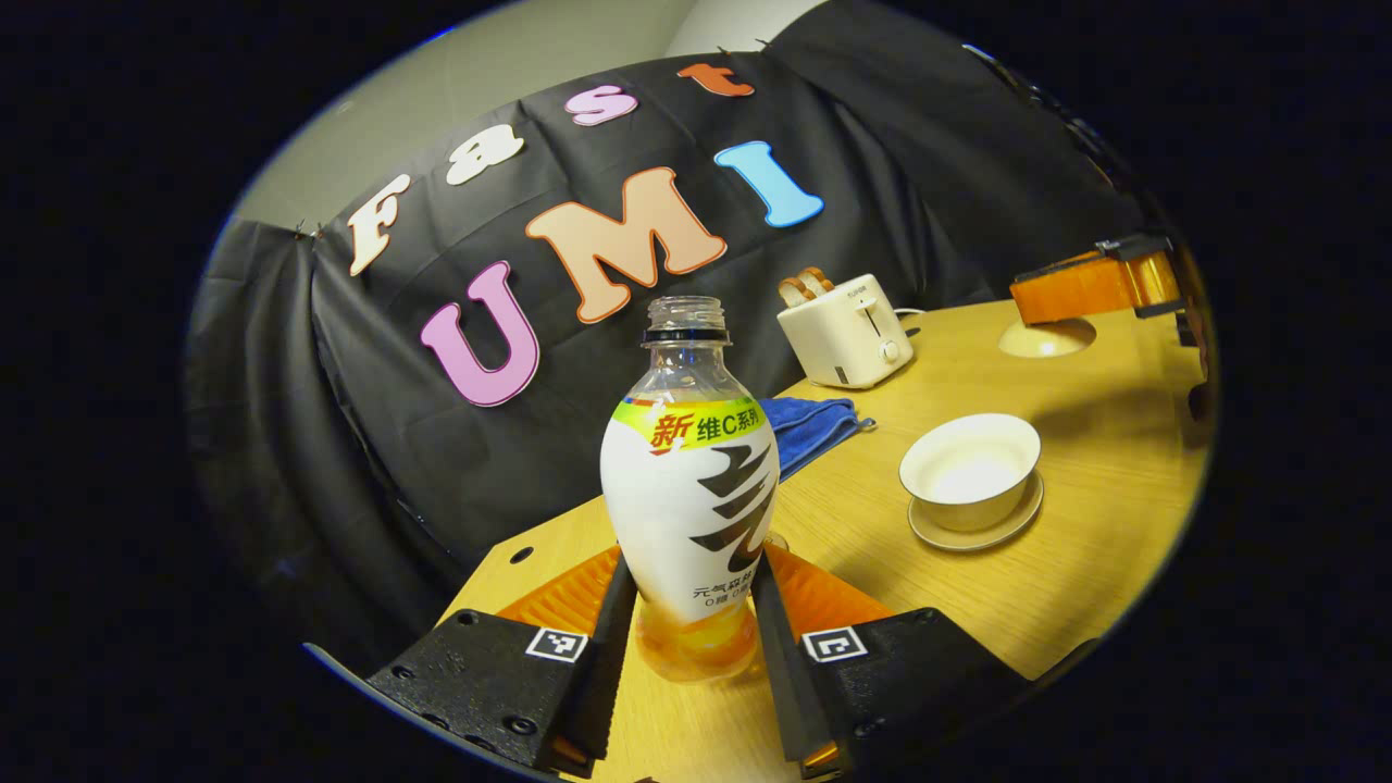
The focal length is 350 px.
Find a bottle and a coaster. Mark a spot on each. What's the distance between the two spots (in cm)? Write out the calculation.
Bottle: pixel (688, 452), depth ≈ 9.1 cm
Coaster: pixel (949, 539), depth ≈ 14.6 cm
Offset across the image ≈ 16.8 cm
Depth offset = 14.6 - 9.1 = 5.5 cm
Total distance = √(offset across the image² + depth offset²) = √(16.8² + 5.5²) = 17.7 cm
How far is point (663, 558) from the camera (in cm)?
9.8
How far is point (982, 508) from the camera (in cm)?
12.3
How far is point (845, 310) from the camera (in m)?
0.440
